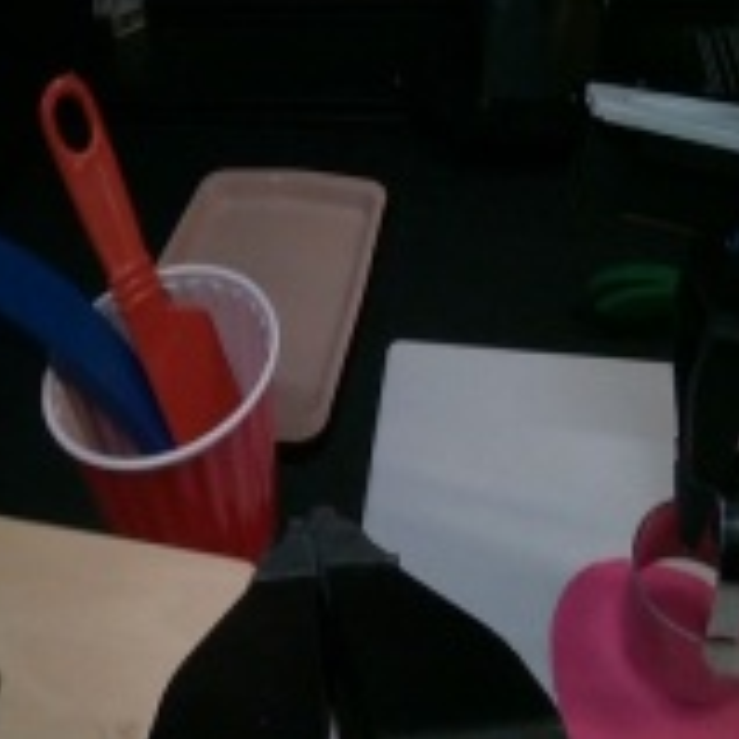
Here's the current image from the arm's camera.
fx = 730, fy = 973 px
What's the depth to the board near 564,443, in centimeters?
I'd say 40.9 cm.
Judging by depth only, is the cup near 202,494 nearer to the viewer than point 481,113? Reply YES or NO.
YES.
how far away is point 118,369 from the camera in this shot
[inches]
Approximately 12.2 in.
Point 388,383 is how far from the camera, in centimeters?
The camera is 44.2 cm from point 388,383.
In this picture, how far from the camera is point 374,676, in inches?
Its depth is about 3.5 in.
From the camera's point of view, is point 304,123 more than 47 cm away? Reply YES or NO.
YES.
